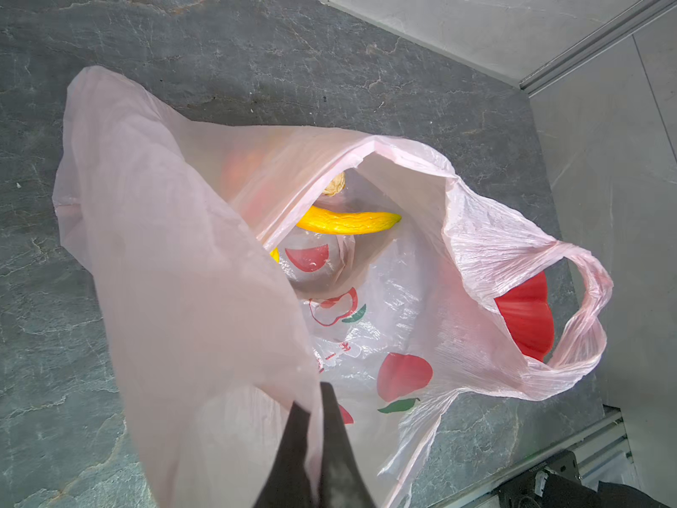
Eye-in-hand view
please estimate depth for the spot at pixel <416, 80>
Estimated at 537mm.
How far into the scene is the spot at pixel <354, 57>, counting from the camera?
467mm.
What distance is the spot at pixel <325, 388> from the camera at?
That's 84mm.
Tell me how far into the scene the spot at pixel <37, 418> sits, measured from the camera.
Somewhere near 217mm.
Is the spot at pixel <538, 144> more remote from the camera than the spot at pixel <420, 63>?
Yes
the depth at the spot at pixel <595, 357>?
214mm or so.
